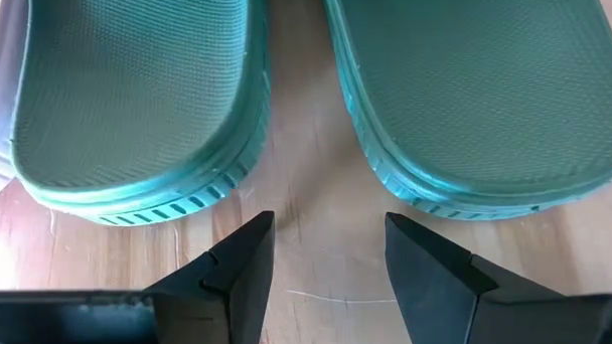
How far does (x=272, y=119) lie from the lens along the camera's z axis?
0.128m

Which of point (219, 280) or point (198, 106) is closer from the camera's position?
point (219, 280)

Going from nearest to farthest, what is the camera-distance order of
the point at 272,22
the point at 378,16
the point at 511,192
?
the point at 511,192 → the point at 378,16 → the point at 272,22

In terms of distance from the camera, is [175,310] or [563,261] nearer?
[175,310]

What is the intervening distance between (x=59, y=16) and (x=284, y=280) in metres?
0.120

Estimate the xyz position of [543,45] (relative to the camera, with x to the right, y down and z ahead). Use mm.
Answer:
(73, -39, 99)

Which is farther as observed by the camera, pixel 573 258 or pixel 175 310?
pixel 573 258

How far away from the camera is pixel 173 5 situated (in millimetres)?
111

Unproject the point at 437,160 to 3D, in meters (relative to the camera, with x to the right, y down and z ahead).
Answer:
(0.035, -0.003, 0.088)

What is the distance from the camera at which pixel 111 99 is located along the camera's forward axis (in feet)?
0.325

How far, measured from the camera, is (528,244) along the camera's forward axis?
4.19 inches

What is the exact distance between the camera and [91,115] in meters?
0.097

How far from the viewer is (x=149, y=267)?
0.111 m

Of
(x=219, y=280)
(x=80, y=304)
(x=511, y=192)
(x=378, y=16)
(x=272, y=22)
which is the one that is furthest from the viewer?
(x=272, y=22)

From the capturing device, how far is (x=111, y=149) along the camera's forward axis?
91mm

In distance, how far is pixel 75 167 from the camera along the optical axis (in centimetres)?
8.9

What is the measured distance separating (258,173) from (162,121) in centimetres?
3.9

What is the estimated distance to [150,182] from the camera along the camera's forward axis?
0.281 ft

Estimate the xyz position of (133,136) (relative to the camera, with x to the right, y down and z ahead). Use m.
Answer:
(-0.049, -0.010, 0.093)

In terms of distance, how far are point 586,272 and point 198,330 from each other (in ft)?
0.391

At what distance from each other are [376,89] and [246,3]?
51 mm

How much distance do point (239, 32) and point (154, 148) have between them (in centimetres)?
4.5

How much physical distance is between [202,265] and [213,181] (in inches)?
1.21
